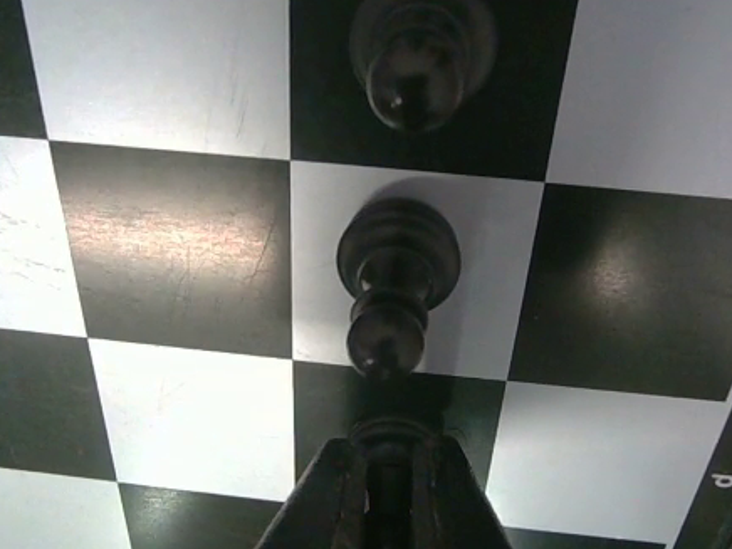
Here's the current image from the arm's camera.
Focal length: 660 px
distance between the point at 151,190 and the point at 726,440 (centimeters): 9.1
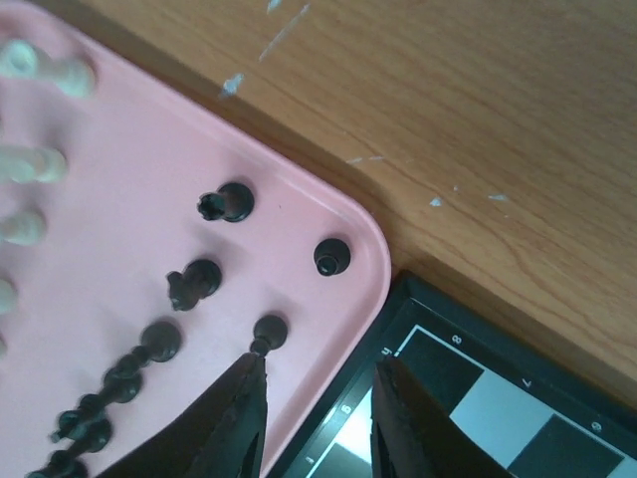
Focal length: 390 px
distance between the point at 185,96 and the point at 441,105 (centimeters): 11.0
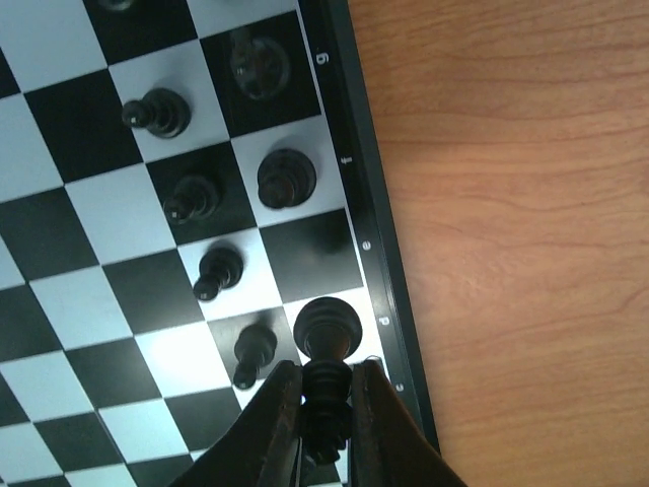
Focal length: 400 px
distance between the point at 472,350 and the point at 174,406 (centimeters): 13.2
